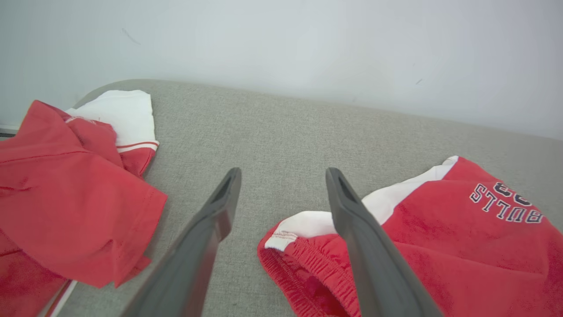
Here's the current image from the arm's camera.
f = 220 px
> Distance from point (51, 186) to point (107, 293), in inches?
3.9
> Roughly how far is point (63, 103) from point (349, 120) in the actual scene, in inches?
25.8
> Looking at this photo, is point (141, 193) or point (349, 120) farther from where the picture was taken?
point (349, 120)
> Could you check which is nearer to the camera, point (107, 293) or point (63, 103)?
point (107, 293)
